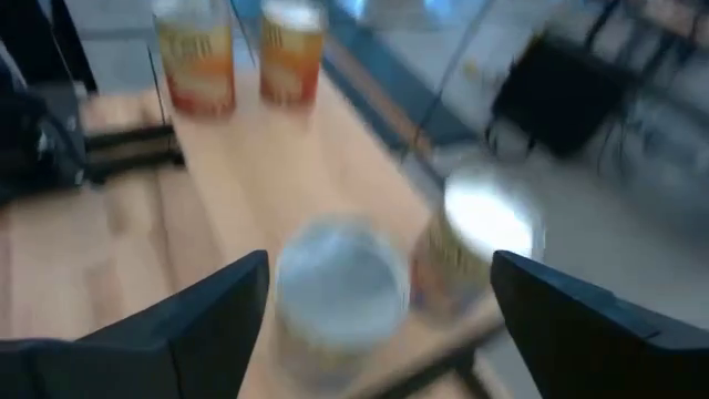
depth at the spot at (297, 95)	39.2 centimeters
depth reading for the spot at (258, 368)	31.0 centimeters
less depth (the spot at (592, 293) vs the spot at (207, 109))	the spot at (592, 293)
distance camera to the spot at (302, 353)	19.2 centimeters
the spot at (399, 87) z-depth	221.5 centimeters
